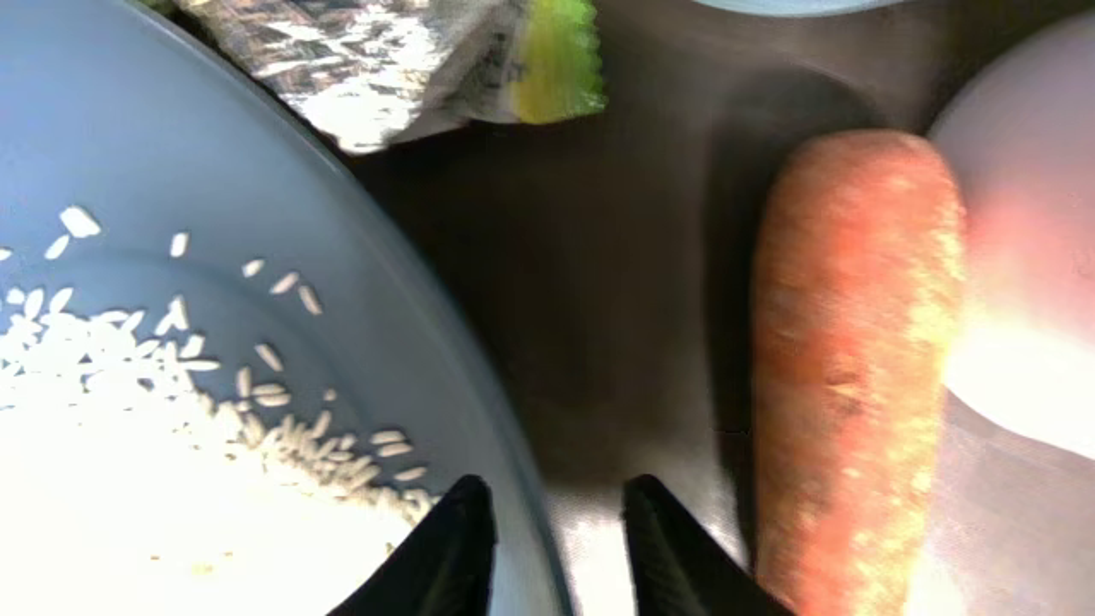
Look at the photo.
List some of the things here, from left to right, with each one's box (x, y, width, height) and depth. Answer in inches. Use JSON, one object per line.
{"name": "gray plate", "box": [0, 0, 570, 614], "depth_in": 4.0}
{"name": "white rice", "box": [169, 233, 21, 25], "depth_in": 4.1}
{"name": "orange carrot", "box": [753, 130, 210, 486], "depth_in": 3.0}

